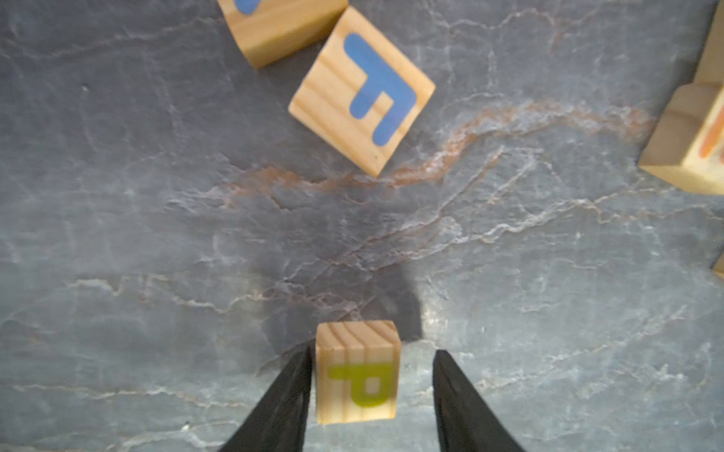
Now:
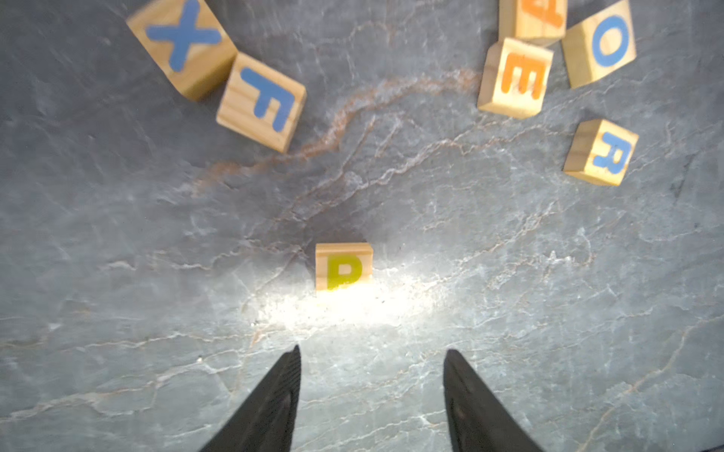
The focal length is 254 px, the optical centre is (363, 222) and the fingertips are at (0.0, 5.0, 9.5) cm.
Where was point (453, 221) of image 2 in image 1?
[561, 306]
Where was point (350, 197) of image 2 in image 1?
[440, 251]
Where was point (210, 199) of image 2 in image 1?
[247, 216]
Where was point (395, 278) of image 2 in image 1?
[467, 366]
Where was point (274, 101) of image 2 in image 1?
[385, 96]
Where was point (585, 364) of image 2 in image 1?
out of view
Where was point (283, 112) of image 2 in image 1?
[394, 117]
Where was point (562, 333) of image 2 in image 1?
out of view
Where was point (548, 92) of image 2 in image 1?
out of view
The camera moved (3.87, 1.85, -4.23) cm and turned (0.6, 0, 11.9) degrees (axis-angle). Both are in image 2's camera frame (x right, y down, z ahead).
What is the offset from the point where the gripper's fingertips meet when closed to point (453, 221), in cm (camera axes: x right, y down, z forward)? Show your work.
Same point in image 1: (561, 306)
Lens distortion: small
Without the rotation = (561, 306) rotated by (-0.6, 0, -11.9) degrees = (575, 266)
Disparity in x = 575 - 453 = 122 px
Pixels from centre = 575 - 363 = 212 px
Depth = (focal length * move right - pixels from centre * move ahead) / disparity = (254 * 3.87 - 212 * (-4.23)) / 122 = (982.98 - (-896.76)) / 122 = 1879.74 / 122 = 15.4 cm
Right of the camera = (x - centre x) * depth / focal length = (453 - 363) * 15.4 / 254 = 5.5 cm
Down from the camera = (y - centre y) * depth / focal length = (221 - 222) * 15.4 / 254 = -0.1 cm
From the fingertips = (right, down, depth) - fingertips = (5.5, -0.1, 15.4) - (0.0, 5.0, 9.5) = (5.5, -5.1, 5.9) cm
Would closing now pinch that exact spot? no
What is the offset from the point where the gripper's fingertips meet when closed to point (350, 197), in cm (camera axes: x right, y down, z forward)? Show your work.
Same point in image 1: (440, 251)
Lens distortion: small
Without the rotation = (440, 251) rotated by (-0.6, 0, -11.9) degrees = (445, 237)
Disparity in x = 445 - 350 = 95 px
Pixels from centre = 445 - 363 = 82 px
Depth = (focal length * move right - pixels from centre * move ahead) / disparity = (254 * 3.87 - 82 * (-4.23)) / 95 = (982.98 - (-346.86)) / 95 = 1329.84 / 95 = 14.0 cm
Right of the camera = (x - centre x) * depth / focal length = (350 - 363) * 14.0 / 254 = -0.7 cm
Down from the camera = (y - centre y) * depth / focal length = (197 - 222) * 14.0 / 254 = -1.4 cm
From the fingertips = (right, down, depth) - fingertips = (-0.7, -1.4, 14.0) - (0.0, 5.0, 9.5) = (-0.7, -6.4, 4.5) cm
Would closing now pinch that exact spot? no
